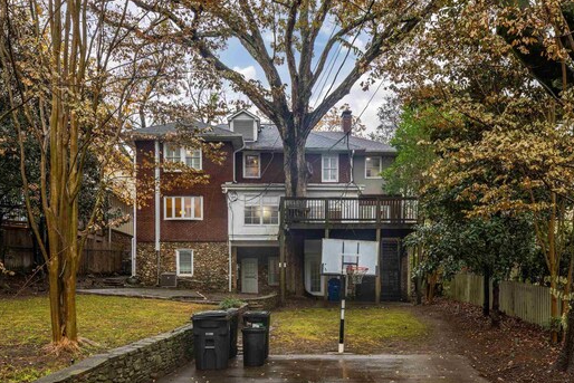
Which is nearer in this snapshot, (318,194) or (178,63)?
(178,63)

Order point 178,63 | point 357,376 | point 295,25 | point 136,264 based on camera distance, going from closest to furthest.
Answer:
point 357,376, point 178,63, point 295,25, point 136,264

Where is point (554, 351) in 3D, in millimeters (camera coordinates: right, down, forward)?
(5122, 3058, 9893)

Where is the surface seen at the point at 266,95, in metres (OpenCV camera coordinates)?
(-0.83, -3.84, 20.46)

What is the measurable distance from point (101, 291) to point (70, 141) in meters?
12.7

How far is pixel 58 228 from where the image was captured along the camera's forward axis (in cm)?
864

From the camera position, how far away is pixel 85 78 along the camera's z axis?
29.0 ft

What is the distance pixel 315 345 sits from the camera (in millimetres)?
12462

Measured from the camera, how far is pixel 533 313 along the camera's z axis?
13.3 metres

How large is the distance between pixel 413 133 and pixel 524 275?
9681mm

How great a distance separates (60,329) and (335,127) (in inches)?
1281

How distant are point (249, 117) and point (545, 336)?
17432mm

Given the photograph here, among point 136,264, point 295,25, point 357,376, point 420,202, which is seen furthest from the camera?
point 136,264

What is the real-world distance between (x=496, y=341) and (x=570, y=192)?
20.4ft

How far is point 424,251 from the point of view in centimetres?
1584

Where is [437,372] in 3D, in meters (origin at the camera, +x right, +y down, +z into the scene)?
(2.59, 3.12, 8.90)

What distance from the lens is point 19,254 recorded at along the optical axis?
69.3 ft

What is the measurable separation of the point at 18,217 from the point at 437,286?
1920 cm

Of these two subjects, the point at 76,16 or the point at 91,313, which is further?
the point at 91,313

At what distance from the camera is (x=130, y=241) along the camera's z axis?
1272 inches

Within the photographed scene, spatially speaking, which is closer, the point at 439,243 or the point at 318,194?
the point at 439,243

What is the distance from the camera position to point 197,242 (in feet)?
80.7

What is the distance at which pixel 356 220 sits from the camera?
861 inches
